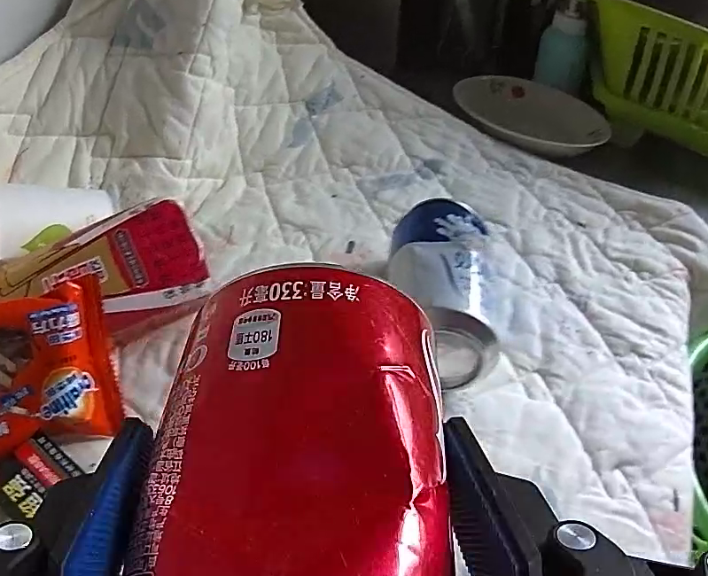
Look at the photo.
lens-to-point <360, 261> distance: 37.4 centimetres
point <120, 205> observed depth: 37.3 centimetres
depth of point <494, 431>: 28.4 centimetres
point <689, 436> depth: 29.0 centimetres
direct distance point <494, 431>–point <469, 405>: 2.1 centimetres
